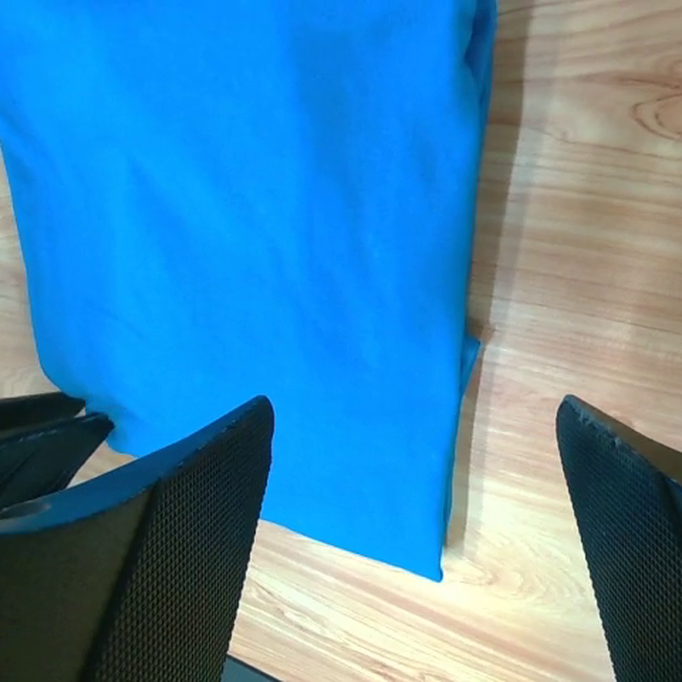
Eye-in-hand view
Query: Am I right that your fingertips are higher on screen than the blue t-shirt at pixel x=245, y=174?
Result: no
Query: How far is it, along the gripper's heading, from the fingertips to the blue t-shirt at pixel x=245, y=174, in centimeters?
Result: 7.7 cm
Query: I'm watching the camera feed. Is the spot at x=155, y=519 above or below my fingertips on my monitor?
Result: below
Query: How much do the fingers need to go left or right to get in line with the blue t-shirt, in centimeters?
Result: left: 5.6 cm
